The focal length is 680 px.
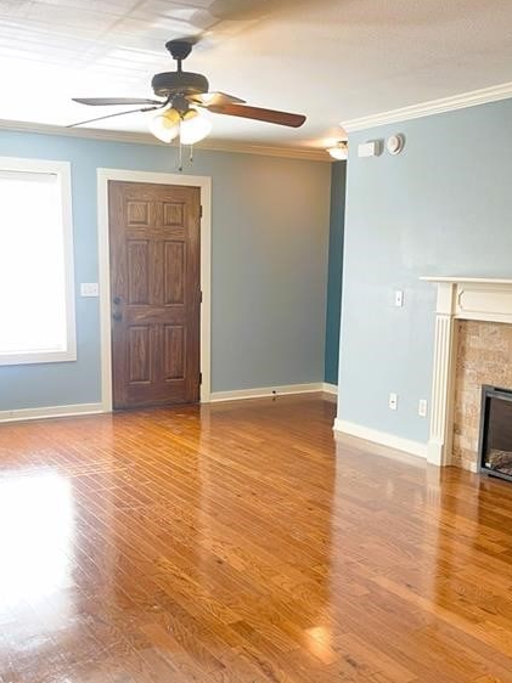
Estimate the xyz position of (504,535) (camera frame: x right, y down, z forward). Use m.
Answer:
(1.30, 1.02, 3.59)

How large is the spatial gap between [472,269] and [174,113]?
229 cm

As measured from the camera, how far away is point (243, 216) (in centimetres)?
699

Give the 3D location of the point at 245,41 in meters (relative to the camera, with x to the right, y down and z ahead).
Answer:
(-0.06, -1.47, 3.46)

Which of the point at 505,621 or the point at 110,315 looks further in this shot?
the point at 110,315

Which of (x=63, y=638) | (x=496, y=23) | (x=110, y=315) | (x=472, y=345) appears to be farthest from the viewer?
(x=110, y=315)

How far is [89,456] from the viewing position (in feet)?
16.2

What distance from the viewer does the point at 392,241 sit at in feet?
17.4

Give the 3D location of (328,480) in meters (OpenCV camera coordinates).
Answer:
(0.48, 0.91, 4.47)

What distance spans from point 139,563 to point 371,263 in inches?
127

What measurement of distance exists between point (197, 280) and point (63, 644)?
4.65m

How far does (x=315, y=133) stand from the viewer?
20.1 ft

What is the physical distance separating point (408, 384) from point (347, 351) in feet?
2.51

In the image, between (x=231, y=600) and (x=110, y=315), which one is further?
(x=110, y=315)

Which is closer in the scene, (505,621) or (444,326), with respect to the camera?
(505,621)

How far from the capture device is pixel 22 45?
3.58 metres

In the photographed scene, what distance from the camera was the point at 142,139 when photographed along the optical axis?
6.36m

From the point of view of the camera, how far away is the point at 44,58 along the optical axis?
383 centimetres

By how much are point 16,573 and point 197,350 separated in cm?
396

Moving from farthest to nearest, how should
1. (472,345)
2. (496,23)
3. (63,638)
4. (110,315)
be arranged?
(110,315) → (472,345) → (496,23) → (63,638)

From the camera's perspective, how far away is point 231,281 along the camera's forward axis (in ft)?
22.9

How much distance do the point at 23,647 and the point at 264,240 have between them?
17.2 ft

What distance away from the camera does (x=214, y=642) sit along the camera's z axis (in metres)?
2.52
